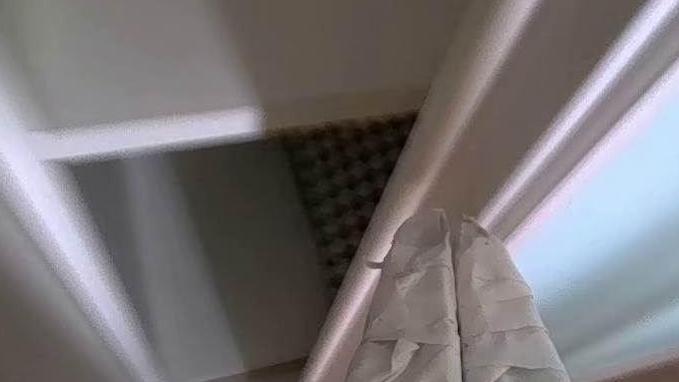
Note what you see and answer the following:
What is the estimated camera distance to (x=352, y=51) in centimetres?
24.7

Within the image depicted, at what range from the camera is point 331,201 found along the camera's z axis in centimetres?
65.9

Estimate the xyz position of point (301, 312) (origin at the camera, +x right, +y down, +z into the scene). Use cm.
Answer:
(-3.8, 12.5, 66.4)

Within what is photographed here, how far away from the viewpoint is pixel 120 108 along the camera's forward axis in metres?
0.222

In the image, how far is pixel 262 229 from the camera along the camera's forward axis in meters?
0.697

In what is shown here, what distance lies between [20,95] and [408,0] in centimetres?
14.3

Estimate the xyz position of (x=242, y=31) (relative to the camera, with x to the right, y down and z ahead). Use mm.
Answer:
(-34, -56, 242)

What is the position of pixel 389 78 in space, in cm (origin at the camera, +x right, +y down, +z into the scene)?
(1.9, -4.1, 24.6)

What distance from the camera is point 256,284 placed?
671 millimetres

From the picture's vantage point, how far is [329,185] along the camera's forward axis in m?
0.663

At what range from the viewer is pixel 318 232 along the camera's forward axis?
0.659 meters

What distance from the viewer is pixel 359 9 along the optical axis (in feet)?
0.839

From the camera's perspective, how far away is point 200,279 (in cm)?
66.6

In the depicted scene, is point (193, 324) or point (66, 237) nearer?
point (66, 237)

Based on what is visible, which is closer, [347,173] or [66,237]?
[66,237]

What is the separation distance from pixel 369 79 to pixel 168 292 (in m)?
0.470

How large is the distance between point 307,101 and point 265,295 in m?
0.456

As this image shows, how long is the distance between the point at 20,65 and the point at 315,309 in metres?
0.486

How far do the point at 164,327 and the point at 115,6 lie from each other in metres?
0.459

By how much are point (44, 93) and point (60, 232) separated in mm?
75
